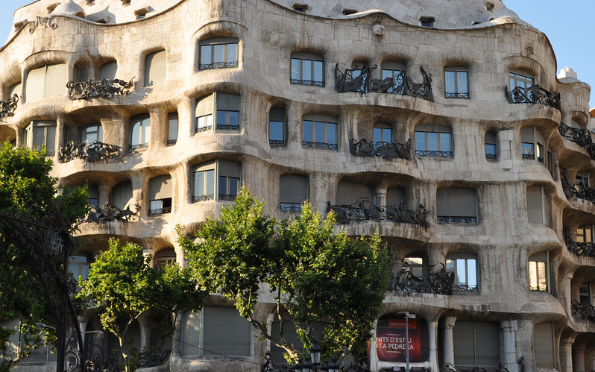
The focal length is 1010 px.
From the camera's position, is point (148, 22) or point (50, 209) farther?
point (148, 22)

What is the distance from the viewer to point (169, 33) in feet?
159

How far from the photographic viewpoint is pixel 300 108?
156 ft

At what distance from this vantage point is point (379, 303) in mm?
35353

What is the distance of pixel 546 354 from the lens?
48.7 meters

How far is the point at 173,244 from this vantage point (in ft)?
150

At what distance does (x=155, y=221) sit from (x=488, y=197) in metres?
16.0

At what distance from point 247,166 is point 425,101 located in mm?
9791

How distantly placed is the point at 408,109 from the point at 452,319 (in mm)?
10084

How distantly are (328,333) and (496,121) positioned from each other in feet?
61.1

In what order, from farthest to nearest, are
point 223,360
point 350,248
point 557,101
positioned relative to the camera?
point 557,101 → point 223,360 → point 350,248

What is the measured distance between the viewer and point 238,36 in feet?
153

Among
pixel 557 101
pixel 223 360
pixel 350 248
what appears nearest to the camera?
pixel 350 248

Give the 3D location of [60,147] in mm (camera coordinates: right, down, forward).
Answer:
(-11449, -1870, 48398)

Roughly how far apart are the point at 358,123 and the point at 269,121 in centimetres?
437

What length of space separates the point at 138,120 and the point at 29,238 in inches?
929

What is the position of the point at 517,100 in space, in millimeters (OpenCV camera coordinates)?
(10929, -4255, 49943)

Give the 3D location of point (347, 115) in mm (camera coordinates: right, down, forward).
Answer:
(2407, -3390, 48108)

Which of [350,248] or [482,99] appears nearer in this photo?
[350,248]

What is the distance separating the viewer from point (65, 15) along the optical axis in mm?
50289

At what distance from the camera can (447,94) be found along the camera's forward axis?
49.9m

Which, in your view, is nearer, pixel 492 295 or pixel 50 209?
pixel 50 209

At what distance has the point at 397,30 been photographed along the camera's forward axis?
49671mm
